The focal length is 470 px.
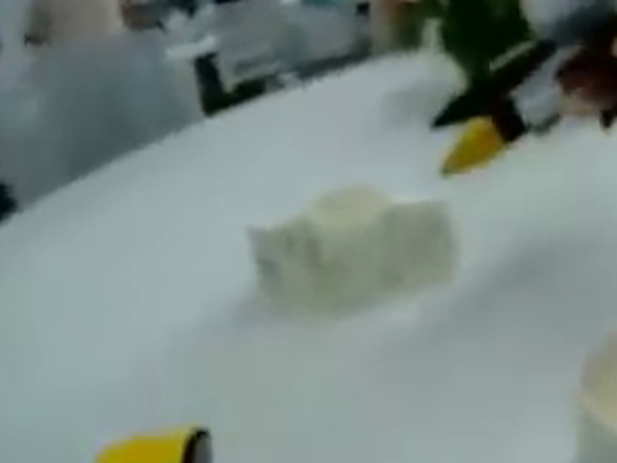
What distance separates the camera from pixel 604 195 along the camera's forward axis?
477 mm

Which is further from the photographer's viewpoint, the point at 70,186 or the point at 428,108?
the point at 70,186

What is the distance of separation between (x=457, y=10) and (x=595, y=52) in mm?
534

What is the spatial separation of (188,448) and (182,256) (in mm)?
498

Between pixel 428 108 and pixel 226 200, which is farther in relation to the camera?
pixel 428 108

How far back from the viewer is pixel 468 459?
26.4 cm

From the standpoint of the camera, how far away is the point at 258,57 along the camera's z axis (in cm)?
281.8

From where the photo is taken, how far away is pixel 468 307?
0.38 m

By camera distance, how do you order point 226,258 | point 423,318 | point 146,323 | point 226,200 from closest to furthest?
1. point 423,318
2. point 146,323
3. point 226,258
4. point 226,200

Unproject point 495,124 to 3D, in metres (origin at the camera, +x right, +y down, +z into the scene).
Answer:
(0.116, -0.069, 0.279)

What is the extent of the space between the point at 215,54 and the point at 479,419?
282.8 centimetres

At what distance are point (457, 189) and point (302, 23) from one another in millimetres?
2602

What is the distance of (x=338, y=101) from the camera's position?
1022 millimetres

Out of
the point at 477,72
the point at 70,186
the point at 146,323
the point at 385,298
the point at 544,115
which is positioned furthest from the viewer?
the point at 70,186

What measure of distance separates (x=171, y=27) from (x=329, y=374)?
497.1 centimetres

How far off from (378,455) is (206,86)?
287.0 cm

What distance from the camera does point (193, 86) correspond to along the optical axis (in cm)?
283.8

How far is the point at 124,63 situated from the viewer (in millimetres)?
1034

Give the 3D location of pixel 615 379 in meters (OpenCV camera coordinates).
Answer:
(0.138, 0.071, 0.180)

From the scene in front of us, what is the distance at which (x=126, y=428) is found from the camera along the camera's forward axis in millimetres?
360

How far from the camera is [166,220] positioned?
0.68 m

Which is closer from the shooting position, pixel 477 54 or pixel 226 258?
pixel 226 258

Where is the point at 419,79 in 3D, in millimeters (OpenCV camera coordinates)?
(252, -366, 1083)
